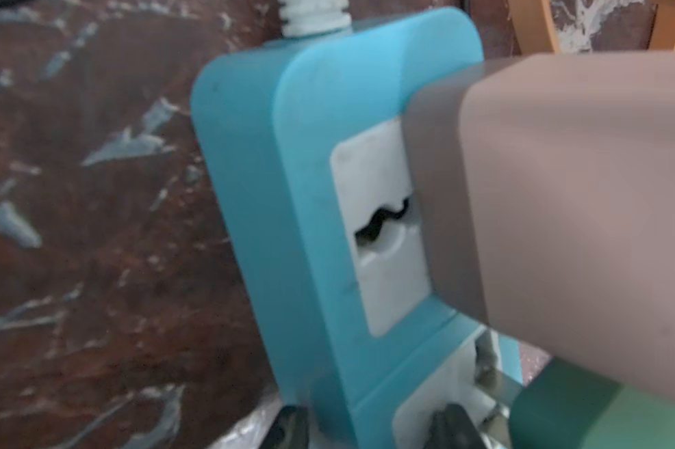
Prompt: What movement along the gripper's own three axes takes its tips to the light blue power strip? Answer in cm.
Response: Left 1.1 cm, up 6.6 cm and forward 0.0 cm

